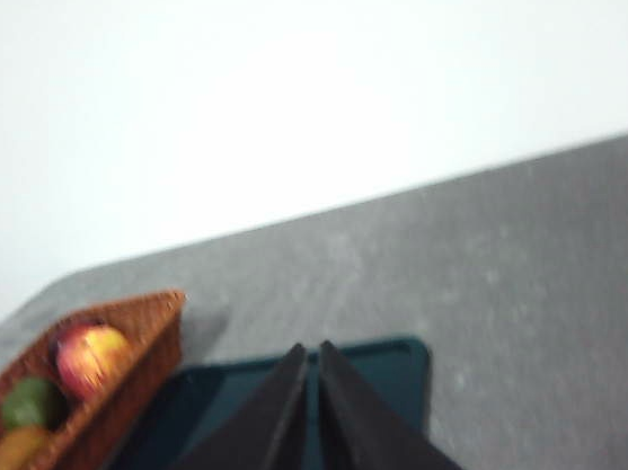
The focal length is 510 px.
Figure out the distance from the fingertips to the dark tray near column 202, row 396.
A: 0.385 m
B: 0.265 m
Answer:
A
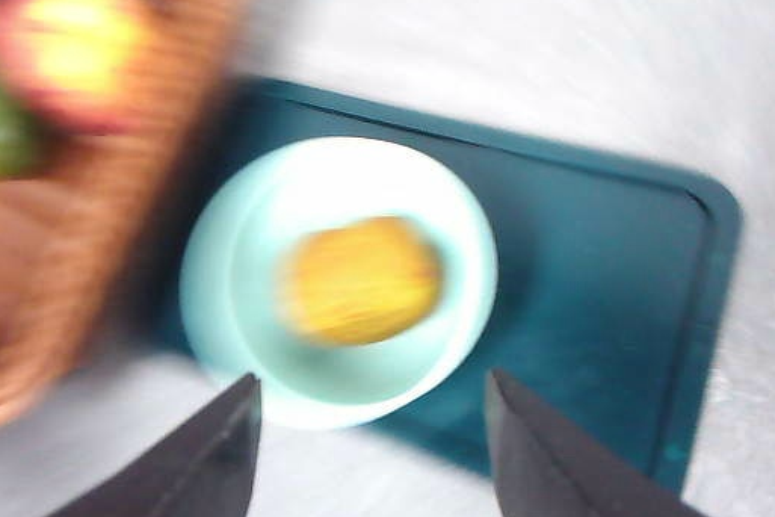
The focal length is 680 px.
Figure out the distance from the fingertips to the teal bowl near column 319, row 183.
A: 0.091 m
B: 0.201 m
Answer:
B
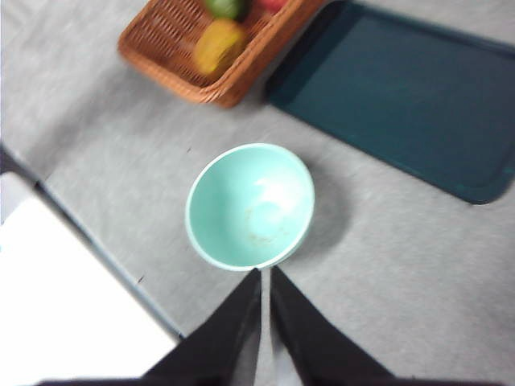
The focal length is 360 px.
Figure out the distance from the fingertips to the teal bowl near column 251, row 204.
A: 0.124 m
B: 0.251 m
Answer:
B
